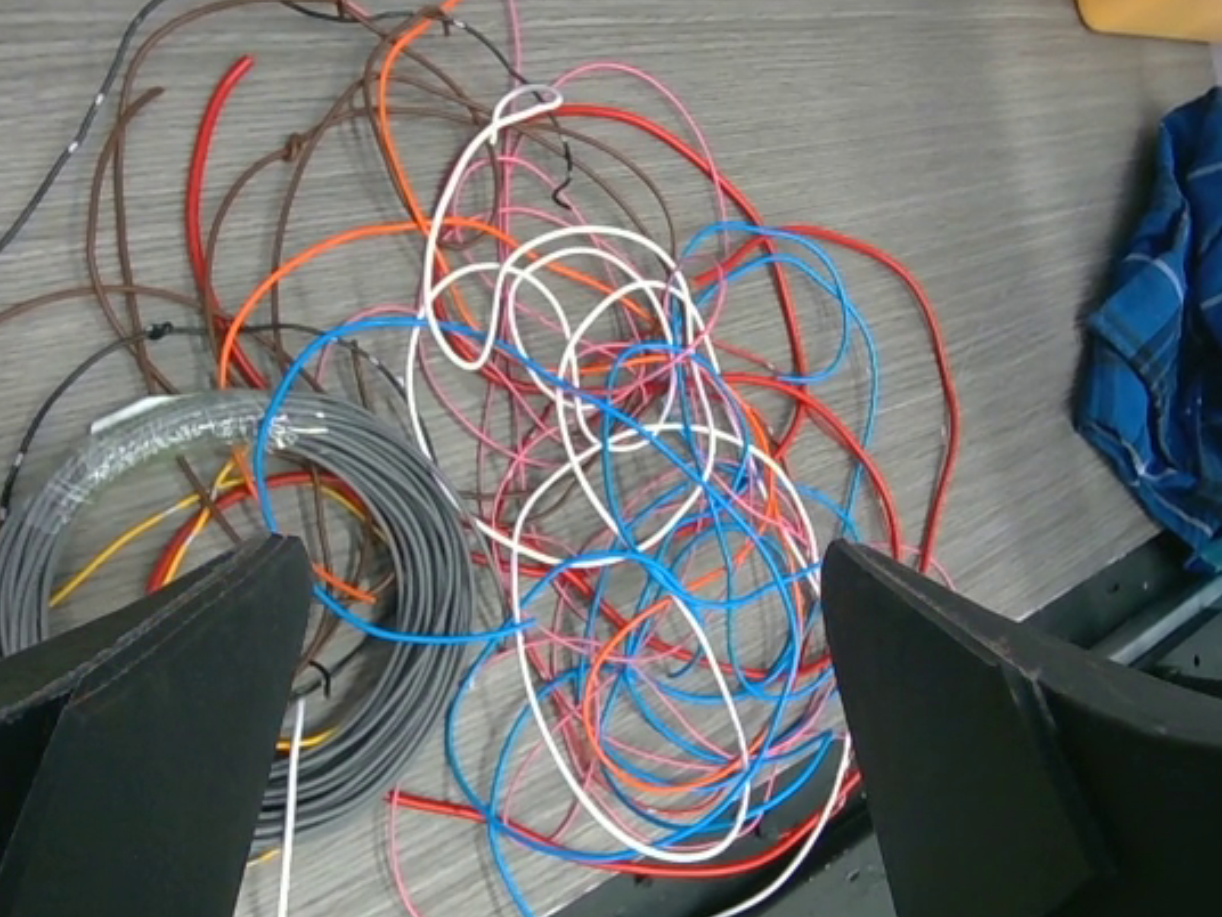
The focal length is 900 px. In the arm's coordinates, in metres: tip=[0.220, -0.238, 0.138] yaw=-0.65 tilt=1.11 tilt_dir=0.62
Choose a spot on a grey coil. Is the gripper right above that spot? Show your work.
Grey coil: pixel (324, 432)
Going straight down, the gripper lands at: (347, 570)
Gap right in the picture ≈ -0.012 m
Gap up in the picture ≈ 0.036 m
Picture right, in the arm's axes = (cos(yaw), sin(yaw)) = (cos(-0.65), sin(-0.65)) = (0.796, -0.605)
Picture up, in the arm's axes = (-sin(yaw), cos(yaw)) = (0.605, 0.796)
Move = gap right × picture right + gap up × picture up = -0.012 × (0.796, -0.605) + 0.036 × (0.605, 0.796) = (0.012, 0.036) m
Target = tip + move = (0.220, -0.238) + (0.012, 0.036) = (0.232, -0.202) m
Distance to move = √(0.012² + 0.036²) = 0.038 m
Lined up (within 0.02 m)? 0.038 ≥ 0.02, so no
